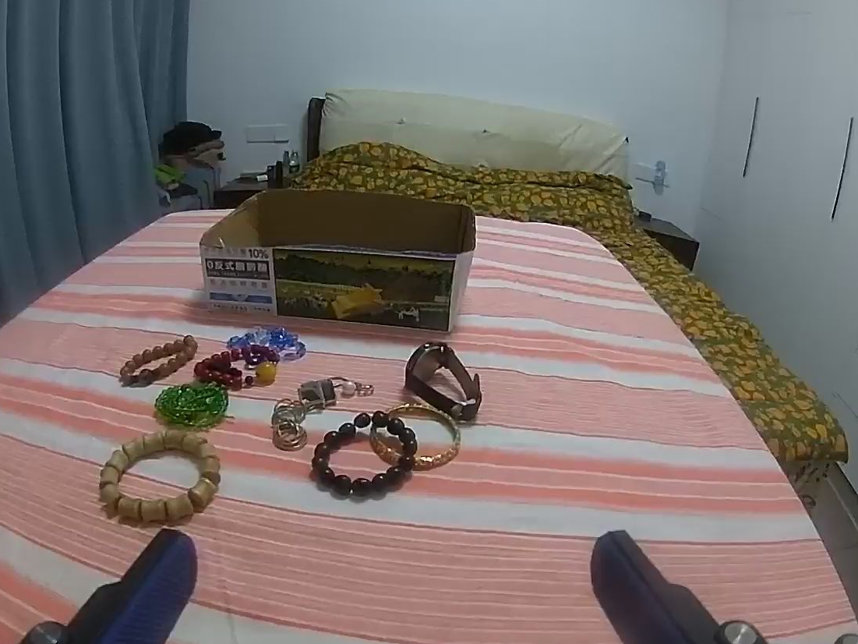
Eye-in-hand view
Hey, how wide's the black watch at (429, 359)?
6.8 cm
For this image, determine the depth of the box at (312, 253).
45.6 cm
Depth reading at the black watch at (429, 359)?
40.3 cm
